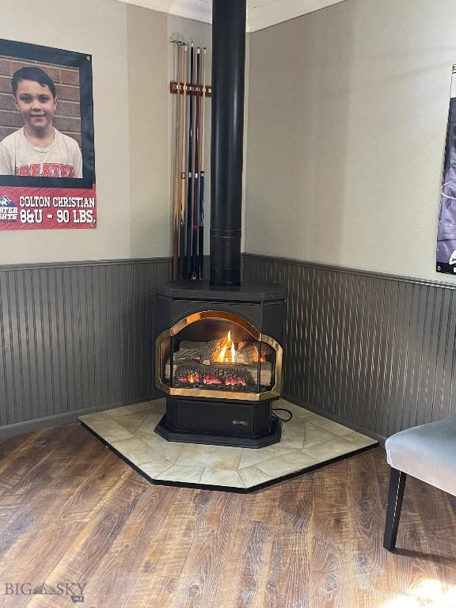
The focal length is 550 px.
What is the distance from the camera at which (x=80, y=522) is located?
235cm

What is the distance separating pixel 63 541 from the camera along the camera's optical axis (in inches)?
87.0

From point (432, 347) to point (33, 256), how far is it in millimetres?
2254

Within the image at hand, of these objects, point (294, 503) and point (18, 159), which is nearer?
point (294, 503)

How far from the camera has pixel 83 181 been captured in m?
3.25

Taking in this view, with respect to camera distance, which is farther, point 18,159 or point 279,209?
point 279,209

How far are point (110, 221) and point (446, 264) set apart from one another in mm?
1958

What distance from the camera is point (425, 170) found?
2803 millimetres

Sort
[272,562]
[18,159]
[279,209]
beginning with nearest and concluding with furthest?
[272,562] < [18,159] < [279,209]

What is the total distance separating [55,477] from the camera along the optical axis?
272 cm

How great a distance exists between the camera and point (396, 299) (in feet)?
9.86

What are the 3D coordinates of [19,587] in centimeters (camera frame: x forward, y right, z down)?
(195, -74, 100)

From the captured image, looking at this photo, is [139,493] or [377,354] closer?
[139,493]

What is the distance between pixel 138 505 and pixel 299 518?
0.73 meters

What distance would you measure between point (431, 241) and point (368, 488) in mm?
1278

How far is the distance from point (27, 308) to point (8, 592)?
1.63m

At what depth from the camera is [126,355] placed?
142 inches

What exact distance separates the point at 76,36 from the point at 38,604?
9.24 feet

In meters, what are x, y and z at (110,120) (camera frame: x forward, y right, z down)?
(3.29, -0.70, -1.10)

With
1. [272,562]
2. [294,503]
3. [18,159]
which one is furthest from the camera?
[18,159]

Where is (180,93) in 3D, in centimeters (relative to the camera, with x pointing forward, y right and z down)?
(350, -30, -134)

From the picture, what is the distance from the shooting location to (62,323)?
10.9ft

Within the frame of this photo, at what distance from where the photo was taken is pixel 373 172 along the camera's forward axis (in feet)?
10.0
